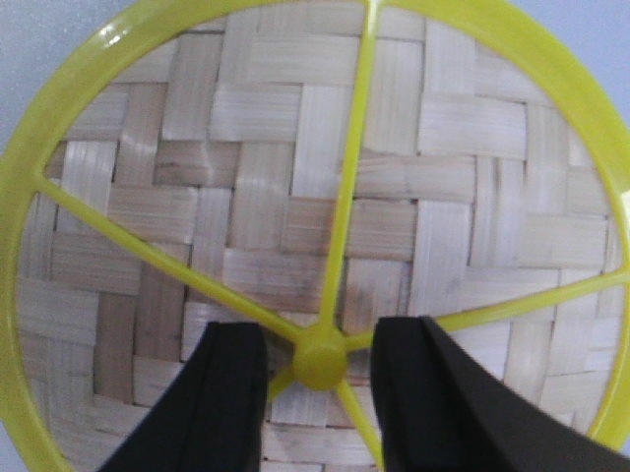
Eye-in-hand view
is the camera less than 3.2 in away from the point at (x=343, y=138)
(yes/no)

no

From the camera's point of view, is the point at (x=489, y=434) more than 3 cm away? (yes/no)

yes

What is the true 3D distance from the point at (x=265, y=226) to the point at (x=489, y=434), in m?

about 0.081 m

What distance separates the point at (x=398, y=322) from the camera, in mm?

about 111 mm

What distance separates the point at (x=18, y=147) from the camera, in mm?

about 145 mm

